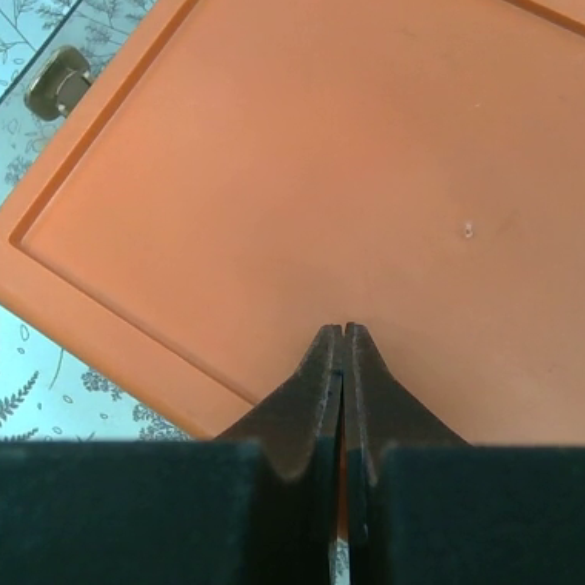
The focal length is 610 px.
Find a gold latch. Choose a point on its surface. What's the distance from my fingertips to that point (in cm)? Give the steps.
Where the fingertips would meet: at (344, 340), depth: about 14.9 cm
Gold latch: at (63, 79), depth: about 29.5 cm
Forward = object depth - fingertip depth = 29.5 - 14.9 = 14.6 cm
Right of the fingertips: about -13.9 cm
Down from the fingertips: about -10.9 cm
Total distance = sqrt(forward^2 + right^2 + down^2) = sqrt(14.6^2 + (-13.9)^2 + (-10.9)^2) = 22.9 cm
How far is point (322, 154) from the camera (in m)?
0.163
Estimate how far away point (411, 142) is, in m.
0.162
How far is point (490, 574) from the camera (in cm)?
3.0
